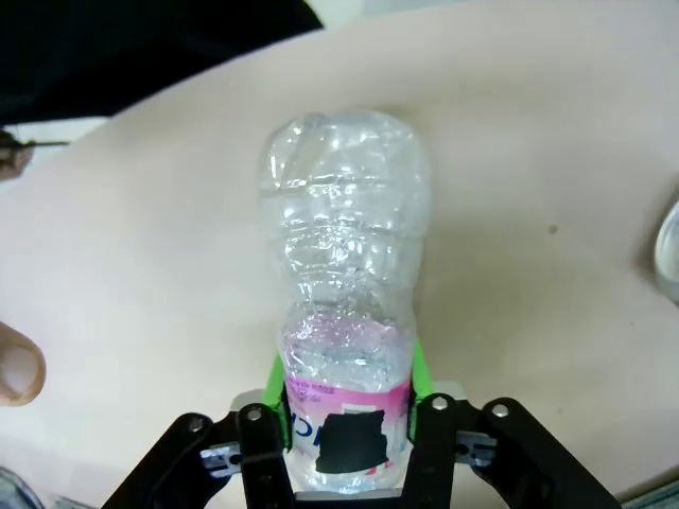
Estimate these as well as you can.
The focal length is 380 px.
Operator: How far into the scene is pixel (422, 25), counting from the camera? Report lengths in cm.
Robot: 12cm
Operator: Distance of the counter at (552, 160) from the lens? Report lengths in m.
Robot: 0.13m
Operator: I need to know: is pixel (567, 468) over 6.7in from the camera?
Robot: No
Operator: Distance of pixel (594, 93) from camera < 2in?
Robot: No
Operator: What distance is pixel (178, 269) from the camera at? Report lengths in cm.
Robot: 17cm
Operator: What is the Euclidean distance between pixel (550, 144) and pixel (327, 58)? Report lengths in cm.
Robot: 9cm
